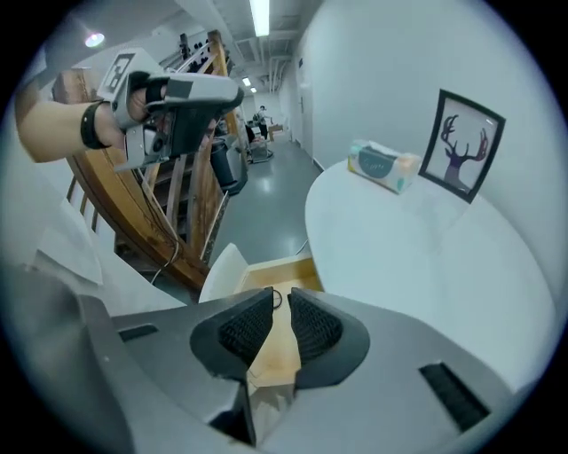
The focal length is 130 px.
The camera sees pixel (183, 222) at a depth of 92 centimeters.
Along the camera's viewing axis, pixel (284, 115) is 393 centimeters out.
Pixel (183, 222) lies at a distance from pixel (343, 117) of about 169 centimeters.
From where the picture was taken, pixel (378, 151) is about 18 centimeters away.
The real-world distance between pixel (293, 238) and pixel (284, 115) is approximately 491 centimeters.
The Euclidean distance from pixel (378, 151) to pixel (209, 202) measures 133 centimeters.
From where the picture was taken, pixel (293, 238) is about 113 centimeters away.
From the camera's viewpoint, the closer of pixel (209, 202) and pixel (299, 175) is pixel (209, 202).
